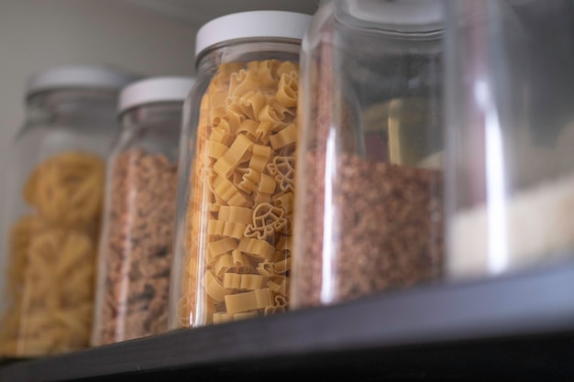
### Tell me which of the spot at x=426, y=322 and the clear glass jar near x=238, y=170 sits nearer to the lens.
the spot at x=426, y=322

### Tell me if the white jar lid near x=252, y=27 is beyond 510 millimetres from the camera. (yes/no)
yes

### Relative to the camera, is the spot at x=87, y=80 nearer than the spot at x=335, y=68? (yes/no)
no

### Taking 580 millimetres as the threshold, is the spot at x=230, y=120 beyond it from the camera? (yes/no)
yes

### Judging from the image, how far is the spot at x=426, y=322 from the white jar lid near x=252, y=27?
~397 millimetres

